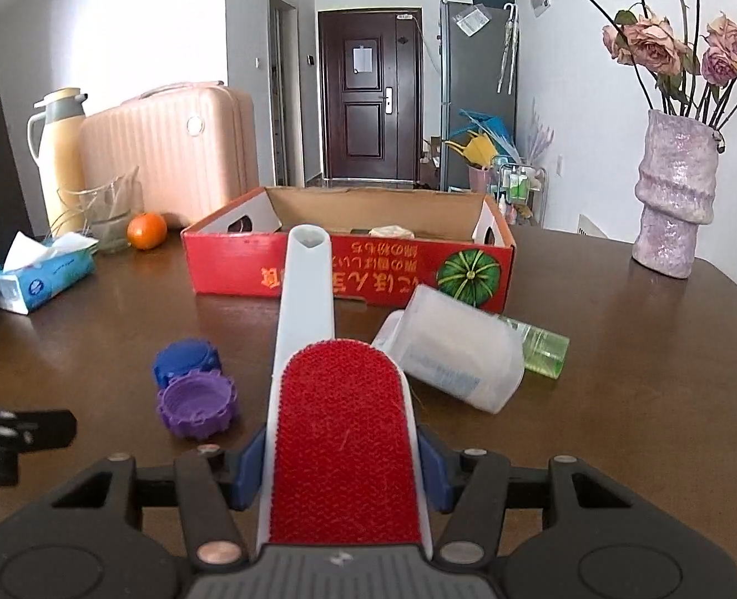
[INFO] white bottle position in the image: (453, 364)
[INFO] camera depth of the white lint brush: 5.1 inches
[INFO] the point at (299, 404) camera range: 5.2 inches
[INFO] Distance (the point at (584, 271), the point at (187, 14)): 121.4 inches
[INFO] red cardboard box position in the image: (231, 258)
